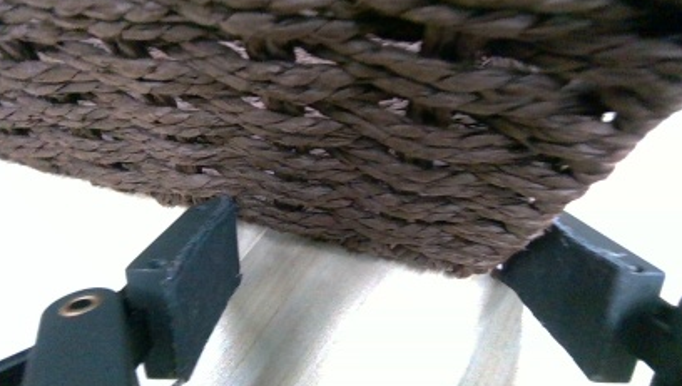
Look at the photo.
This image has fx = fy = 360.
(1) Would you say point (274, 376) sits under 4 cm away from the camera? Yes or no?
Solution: no
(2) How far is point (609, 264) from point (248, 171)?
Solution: roughly 7.2 cm
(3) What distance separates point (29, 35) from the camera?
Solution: roughly 6.4 cm
